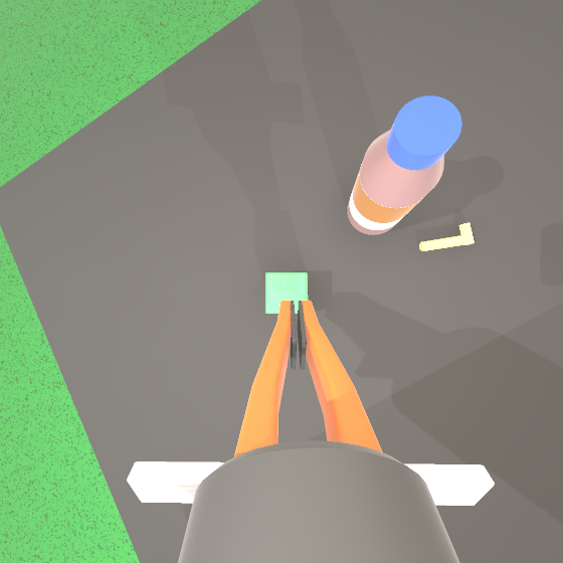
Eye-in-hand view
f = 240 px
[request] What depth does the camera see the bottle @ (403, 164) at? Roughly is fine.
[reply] 5 inches.
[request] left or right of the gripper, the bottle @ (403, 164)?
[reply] Right.
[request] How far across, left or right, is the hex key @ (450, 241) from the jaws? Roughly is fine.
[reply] Right: 5 inches.
